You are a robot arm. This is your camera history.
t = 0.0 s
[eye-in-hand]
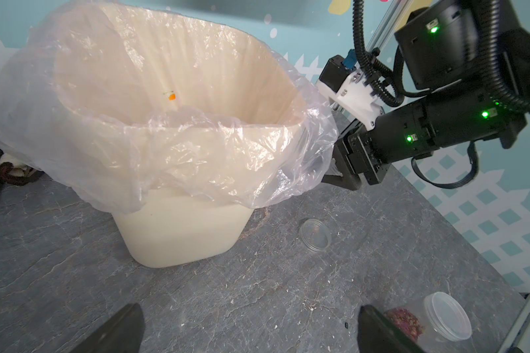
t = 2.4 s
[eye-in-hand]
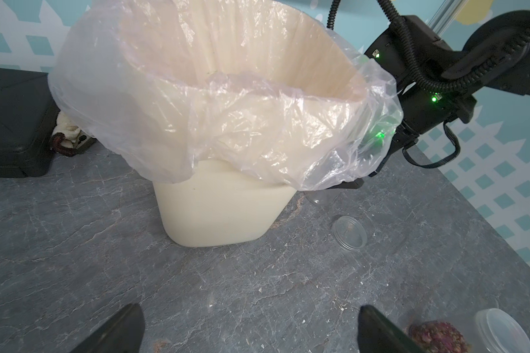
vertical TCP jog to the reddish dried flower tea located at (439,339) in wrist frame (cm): down by 22.8
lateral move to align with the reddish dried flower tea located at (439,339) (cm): right by 27.1
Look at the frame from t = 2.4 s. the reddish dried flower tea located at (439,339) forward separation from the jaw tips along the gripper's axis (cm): 12.9
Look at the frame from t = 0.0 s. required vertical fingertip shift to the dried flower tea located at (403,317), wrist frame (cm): down by 22.5
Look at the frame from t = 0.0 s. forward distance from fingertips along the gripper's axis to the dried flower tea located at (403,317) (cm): 15.8
